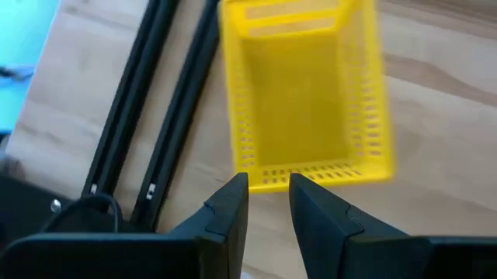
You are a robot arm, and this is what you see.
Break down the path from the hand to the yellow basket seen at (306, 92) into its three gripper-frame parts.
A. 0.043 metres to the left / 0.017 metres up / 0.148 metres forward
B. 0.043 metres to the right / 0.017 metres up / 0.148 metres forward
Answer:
B
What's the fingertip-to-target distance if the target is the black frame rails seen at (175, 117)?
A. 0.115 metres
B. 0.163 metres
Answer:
B
